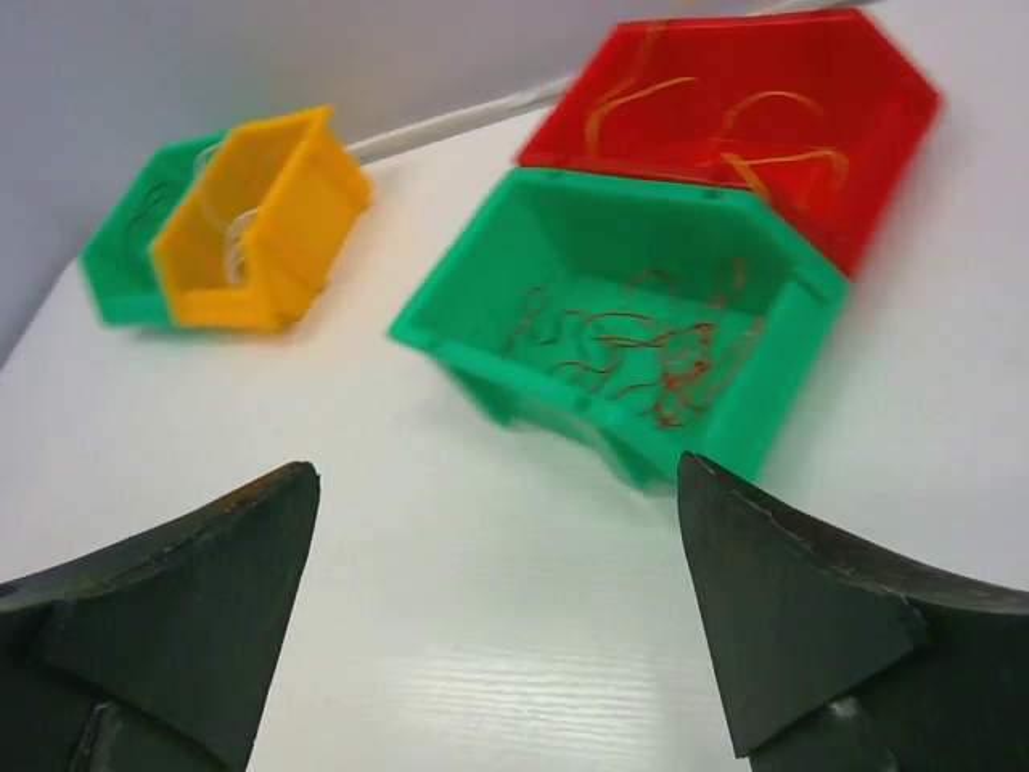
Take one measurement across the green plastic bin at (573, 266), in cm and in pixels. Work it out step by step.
True span ≈ 18.3 cm
Edge pixels: (467, 227), (794, 394)
Span in the image = √((794 − 467)² + (394 − 227)²) = 367 px
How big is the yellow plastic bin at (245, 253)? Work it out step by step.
True span ≈ 19.7 cm
Edge pixels: (199, 327), (328, 118)
Span in the image = √((328 − 199)² + (327 − 118)²) = 246 px
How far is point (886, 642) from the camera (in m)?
0.065
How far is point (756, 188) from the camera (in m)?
0.276
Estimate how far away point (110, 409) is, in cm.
55.9
